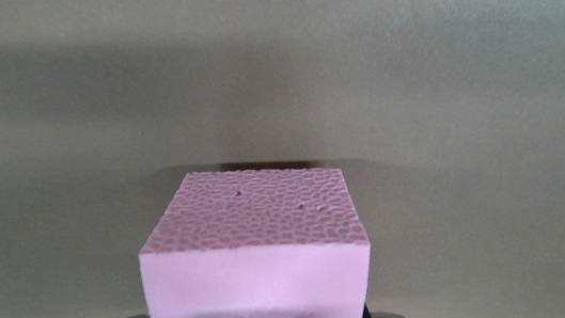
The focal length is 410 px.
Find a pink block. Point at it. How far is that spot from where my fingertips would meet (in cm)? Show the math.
Where the fingertips would meet: at (265, 289), depth ≈ 16.4 cm
Pink block: at (253, 259), depth ≈ 10.3 cm
Ahead = object depth − fingertip depth = 10.3 − 16.4 = -6.1 cm
Right of the fingertips ≈ 0.1 cm
Down from the fingertips ≈ -3.0 cm
Straight-line distance = √(ahead² + right² + down²) = √((-6.1)² + 0.1² + (-3.0)²) = 6.8 cm
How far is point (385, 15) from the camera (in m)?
0.16
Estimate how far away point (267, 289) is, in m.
0.11
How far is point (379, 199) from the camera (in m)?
0.18
